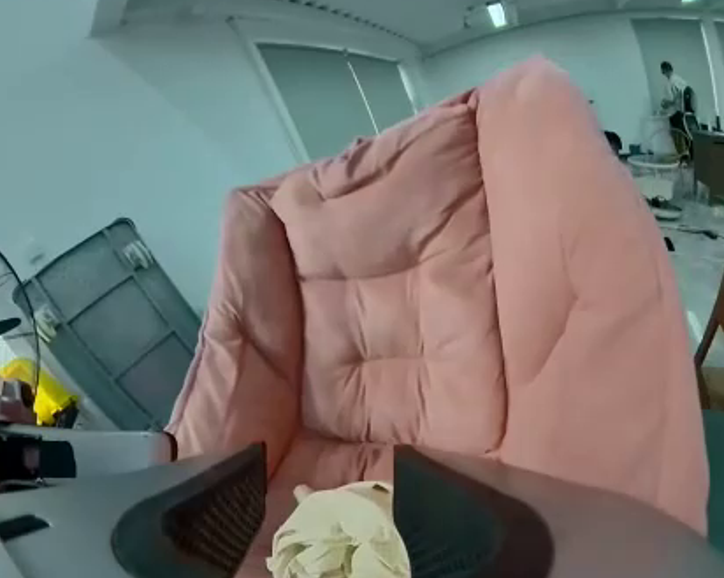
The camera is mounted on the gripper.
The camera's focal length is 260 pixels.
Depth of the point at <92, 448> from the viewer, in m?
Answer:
Maybe 0.080m.
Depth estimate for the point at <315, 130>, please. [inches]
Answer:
Approximately 97.5in.
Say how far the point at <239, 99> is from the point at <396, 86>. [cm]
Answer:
It's about 337.4cm.
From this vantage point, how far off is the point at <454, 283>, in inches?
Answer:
The point at <454, 283> sits about 14.6in away.
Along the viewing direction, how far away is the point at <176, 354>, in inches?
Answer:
It's roughly 43.9in from the lens.
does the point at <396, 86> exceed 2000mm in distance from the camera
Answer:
yes
